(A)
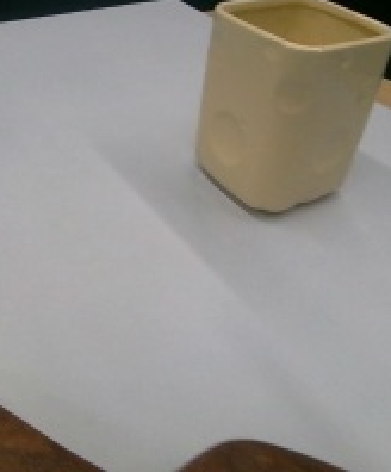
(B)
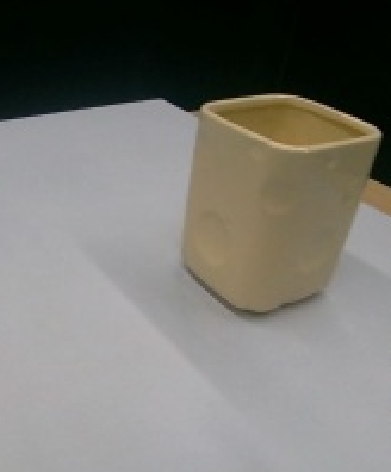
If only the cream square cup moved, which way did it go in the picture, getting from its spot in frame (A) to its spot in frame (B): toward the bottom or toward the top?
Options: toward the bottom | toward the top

toward the bottom

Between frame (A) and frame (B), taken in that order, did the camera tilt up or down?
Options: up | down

up

